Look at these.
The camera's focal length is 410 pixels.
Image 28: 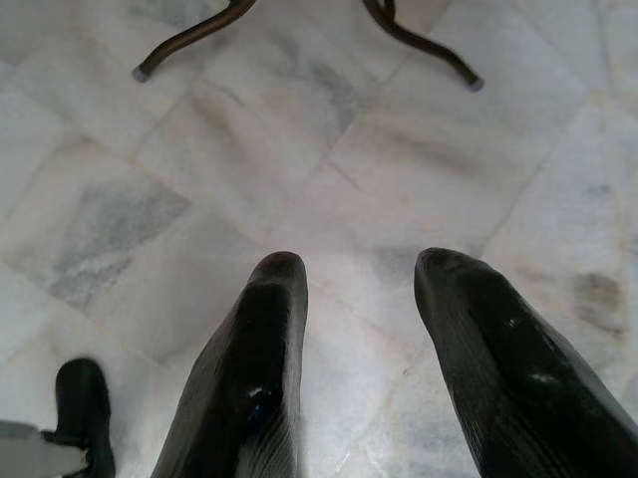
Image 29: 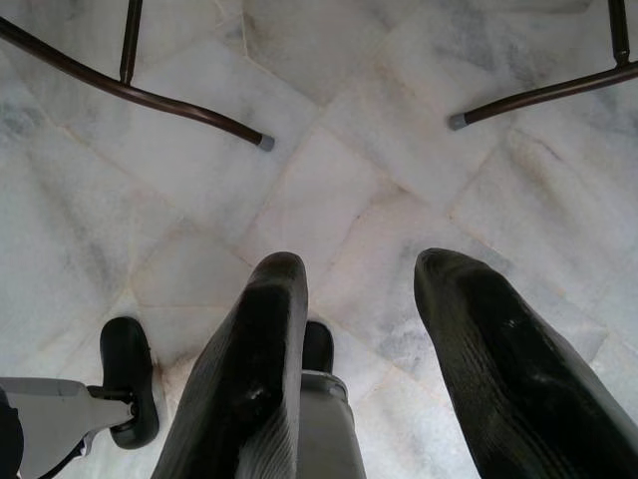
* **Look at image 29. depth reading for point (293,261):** 3.6 inches
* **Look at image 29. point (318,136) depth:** 27.7 inches
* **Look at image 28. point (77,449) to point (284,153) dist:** 21.1 inches
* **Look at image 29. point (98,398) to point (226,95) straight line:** 20.2 inches
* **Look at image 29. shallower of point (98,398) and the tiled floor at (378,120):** Point (98,398)
